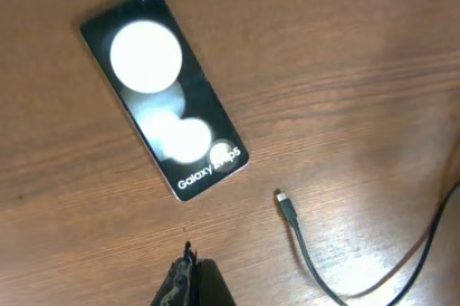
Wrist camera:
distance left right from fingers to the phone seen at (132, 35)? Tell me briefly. Probably 5.6 cm to the left.
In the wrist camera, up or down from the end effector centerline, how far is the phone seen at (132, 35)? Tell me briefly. I'd say 2.6 cm up.
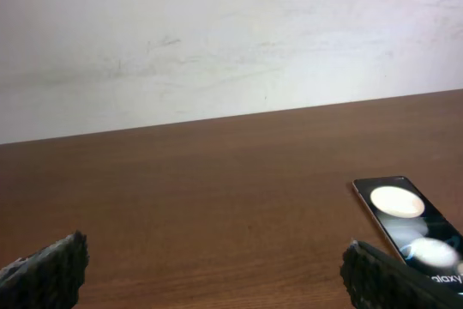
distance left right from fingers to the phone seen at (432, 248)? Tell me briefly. Probably 21.1 cm to the right.
